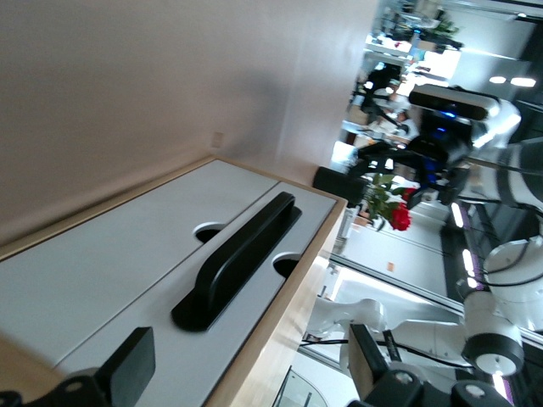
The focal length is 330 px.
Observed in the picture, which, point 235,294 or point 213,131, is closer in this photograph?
point 235,294

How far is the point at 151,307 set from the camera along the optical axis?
223mm

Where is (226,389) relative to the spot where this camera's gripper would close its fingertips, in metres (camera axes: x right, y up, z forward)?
(-0.016, -0.039, 0.016)

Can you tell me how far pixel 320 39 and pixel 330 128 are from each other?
0.513 metres

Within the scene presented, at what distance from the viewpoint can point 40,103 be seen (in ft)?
0.772

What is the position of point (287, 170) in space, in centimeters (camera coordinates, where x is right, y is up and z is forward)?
(3.5, 10.1, 89.6)

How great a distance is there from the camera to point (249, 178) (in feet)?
1.432

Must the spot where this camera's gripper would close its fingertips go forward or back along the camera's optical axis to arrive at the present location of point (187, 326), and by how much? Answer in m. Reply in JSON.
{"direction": "forward", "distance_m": 0.045}

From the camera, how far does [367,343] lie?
0.421 feet

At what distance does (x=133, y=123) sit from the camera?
1.062 feet

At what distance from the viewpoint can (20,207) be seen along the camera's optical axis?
247mm

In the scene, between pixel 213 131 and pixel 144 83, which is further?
pixel 213 131

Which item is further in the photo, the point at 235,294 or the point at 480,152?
the point at 480,152

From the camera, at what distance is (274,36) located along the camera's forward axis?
0.548m

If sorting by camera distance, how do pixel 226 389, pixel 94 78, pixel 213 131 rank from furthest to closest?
pixel 213 131, pixel 94 78, pixel 226 389

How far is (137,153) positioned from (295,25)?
16.95 inches

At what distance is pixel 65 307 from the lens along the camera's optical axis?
211mm

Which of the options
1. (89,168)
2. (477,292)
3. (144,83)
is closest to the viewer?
(89,168)

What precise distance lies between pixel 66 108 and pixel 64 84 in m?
0.019

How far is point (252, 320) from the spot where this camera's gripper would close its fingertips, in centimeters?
6.4

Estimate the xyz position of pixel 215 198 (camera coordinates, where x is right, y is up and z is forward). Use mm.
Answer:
(-66, 9, 374)

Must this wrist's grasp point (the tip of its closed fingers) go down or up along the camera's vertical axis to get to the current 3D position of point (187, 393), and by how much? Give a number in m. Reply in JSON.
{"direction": "down", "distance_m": 0.038}

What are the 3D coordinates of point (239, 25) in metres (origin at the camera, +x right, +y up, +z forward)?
(-0.046, 0.243, 0.438)

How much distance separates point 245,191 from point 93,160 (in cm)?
17.0

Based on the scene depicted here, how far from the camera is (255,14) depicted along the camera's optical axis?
0.469 metres

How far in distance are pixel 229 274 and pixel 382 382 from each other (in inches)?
6.56

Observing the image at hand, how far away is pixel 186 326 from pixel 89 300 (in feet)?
0.228
